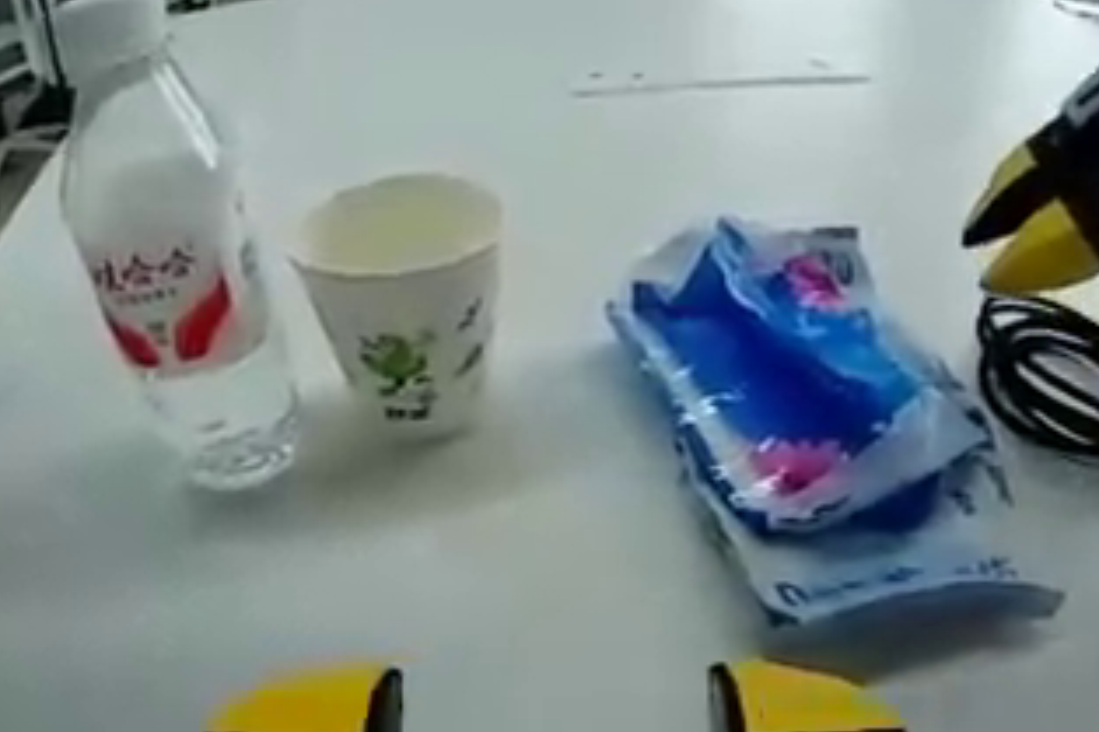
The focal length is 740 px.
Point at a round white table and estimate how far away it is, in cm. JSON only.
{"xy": [572, 569], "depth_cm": 23.1}
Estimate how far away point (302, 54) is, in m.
0.688
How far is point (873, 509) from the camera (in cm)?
23.2
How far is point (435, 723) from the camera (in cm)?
18.8
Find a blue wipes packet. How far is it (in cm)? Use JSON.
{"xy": [810, 404], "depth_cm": 25.0}
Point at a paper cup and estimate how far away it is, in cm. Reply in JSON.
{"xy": [400, 302], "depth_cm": 22.6}
